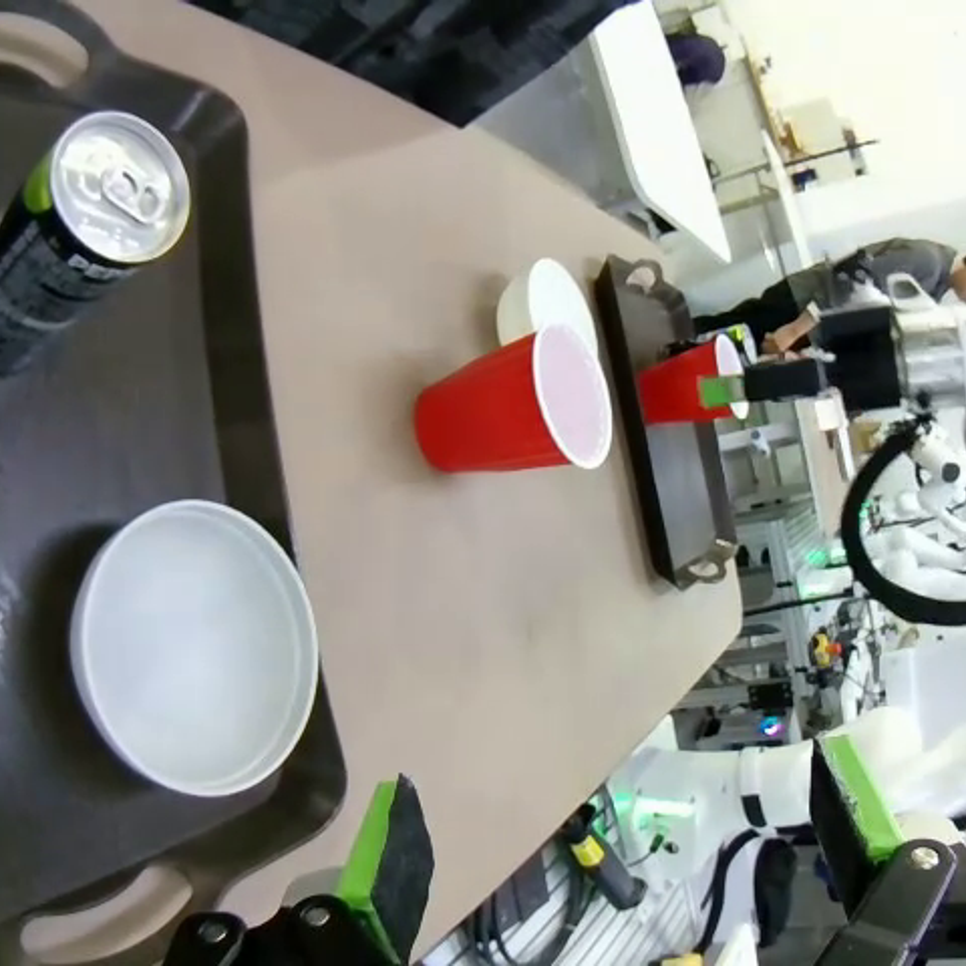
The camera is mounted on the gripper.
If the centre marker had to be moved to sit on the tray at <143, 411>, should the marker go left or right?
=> Left.
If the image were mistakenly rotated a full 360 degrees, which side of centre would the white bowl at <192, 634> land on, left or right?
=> Left.
